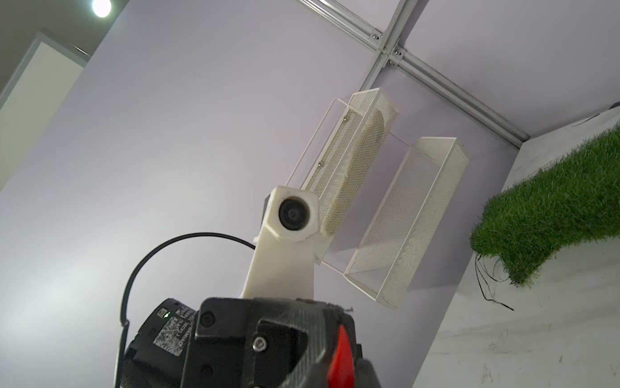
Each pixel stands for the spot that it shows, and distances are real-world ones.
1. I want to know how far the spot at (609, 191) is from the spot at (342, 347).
approximately 42.7 centimetres
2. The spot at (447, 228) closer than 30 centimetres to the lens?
no
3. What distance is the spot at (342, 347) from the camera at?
approximately 9.3 centimetres
